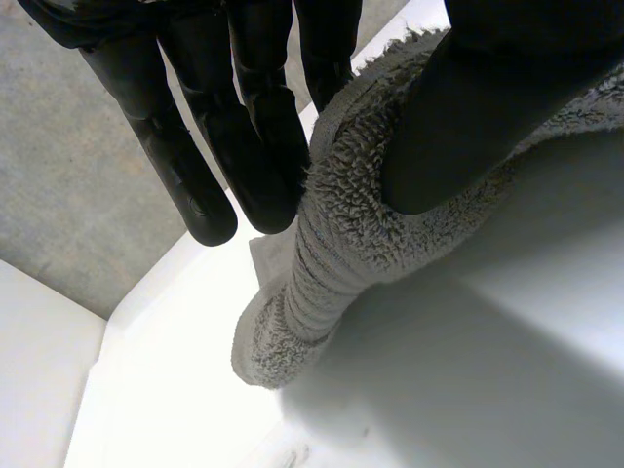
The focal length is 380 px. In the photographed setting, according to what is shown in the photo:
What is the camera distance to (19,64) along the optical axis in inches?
22.24

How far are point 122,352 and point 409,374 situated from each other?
455mm

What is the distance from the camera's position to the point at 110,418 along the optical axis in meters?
0.404

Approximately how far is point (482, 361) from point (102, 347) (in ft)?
1.989

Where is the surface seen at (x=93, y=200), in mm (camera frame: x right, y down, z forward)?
(-379, -64, 655)

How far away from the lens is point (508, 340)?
17.9 centimetres

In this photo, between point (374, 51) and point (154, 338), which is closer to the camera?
point (154, 338)

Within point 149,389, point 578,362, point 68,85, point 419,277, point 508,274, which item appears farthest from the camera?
point 68,85

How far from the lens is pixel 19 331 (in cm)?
52.4

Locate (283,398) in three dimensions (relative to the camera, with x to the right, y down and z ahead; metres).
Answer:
(-0.019, 0.105, 0.248)

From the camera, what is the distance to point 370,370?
0.712 ft

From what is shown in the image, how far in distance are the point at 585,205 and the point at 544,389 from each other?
3.88 inches

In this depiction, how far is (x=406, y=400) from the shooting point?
0.631ft

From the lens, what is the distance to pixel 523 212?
0.709 feet

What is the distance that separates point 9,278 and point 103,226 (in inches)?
6.20

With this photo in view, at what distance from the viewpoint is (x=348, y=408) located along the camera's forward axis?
210mm

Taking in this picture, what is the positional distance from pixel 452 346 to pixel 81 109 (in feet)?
2.164

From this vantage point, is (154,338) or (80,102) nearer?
(154,338)

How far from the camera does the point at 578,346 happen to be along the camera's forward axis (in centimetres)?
15.9

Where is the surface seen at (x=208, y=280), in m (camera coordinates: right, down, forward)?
(-0.130, 0.053, 0.474)

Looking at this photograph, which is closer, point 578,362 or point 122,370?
point 578,362

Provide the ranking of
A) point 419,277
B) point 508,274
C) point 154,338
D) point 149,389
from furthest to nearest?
1. point 154,338
2. point 149,389
3. point 419,277
4. point 508,274

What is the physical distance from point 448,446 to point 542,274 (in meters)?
0.093
